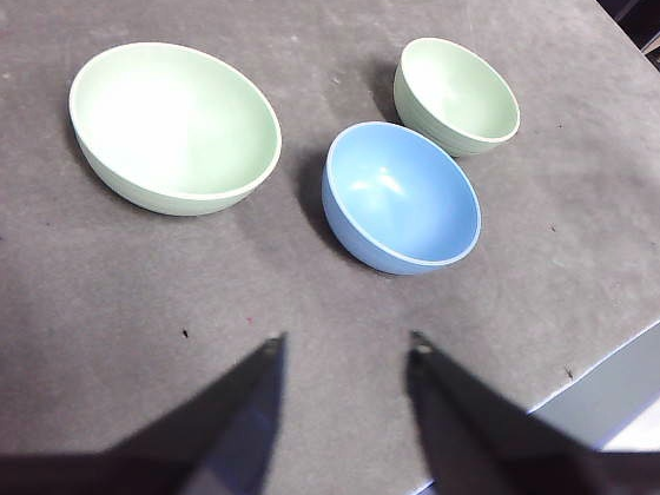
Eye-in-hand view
### distance from camera to the point at (205, 171)?
about 41.0 centimeters

### So how far away from us is the point at (473, 264) in this picture?
about 48.7 centimeters

### What distance is there between the point at (178, 308) and the point at (473, 264)?
about 26.7 centimeters

